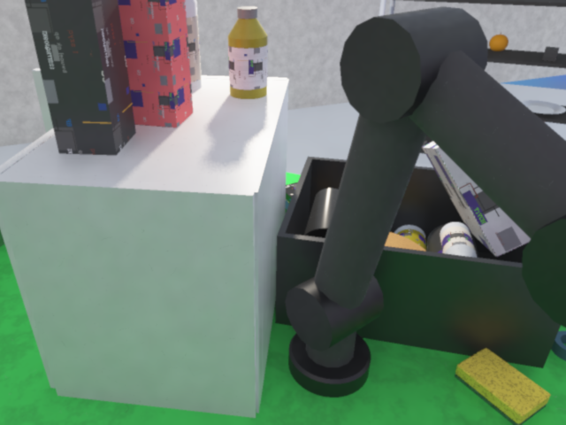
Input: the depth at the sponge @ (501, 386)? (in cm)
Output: 67.1 cm
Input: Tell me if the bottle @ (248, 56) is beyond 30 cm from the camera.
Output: Yes
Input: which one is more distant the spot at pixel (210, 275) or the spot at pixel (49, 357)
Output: The spot at pixel (49, 357)
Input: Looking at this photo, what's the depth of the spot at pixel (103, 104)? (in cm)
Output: 52.3 cm
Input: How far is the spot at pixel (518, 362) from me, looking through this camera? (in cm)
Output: 73.7 cm
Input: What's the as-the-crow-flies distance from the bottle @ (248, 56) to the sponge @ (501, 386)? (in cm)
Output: 58.1 cm
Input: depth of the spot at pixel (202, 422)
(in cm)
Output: 63.0 cm
